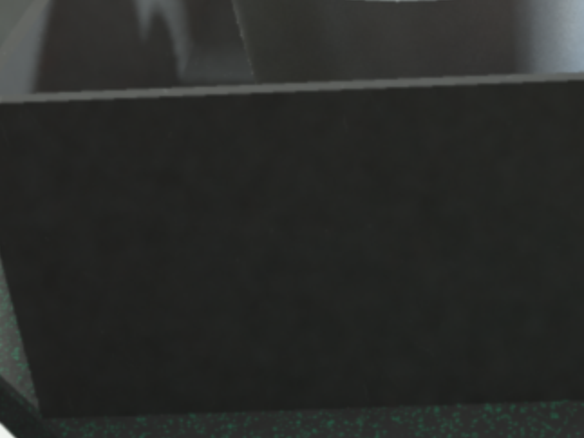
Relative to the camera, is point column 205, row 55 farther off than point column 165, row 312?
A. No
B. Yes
B
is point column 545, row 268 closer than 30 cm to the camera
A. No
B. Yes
A
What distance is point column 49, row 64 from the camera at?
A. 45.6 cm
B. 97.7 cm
A
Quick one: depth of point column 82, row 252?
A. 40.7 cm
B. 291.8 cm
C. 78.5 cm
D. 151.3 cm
A
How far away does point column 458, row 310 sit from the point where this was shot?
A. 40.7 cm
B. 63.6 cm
A
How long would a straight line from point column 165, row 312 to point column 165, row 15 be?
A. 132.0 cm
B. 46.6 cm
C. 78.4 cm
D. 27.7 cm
D
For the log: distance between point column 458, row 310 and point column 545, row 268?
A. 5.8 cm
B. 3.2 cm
B
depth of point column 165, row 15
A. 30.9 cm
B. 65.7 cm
B
